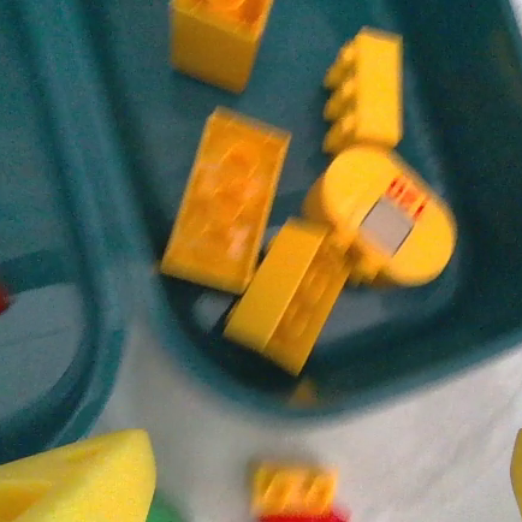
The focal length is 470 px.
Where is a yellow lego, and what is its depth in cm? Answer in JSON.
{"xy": [213, 247], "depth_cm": 17.6}
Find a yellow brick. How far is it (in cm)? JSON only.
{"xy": [217, 21], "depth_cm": 17.0}
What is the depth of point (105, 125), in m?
0.130
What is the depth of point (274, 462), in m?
0.195
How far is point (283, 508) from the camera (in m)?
0.173
